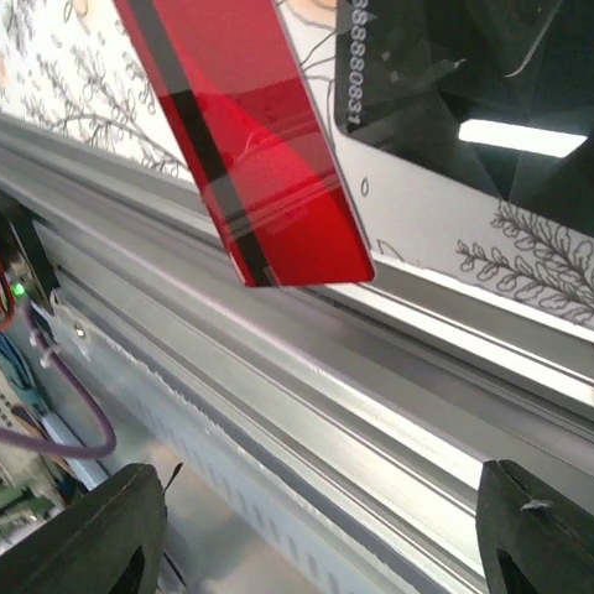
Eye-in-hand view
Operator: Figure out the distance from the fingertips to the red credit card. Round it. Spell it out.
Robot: nine centimetres
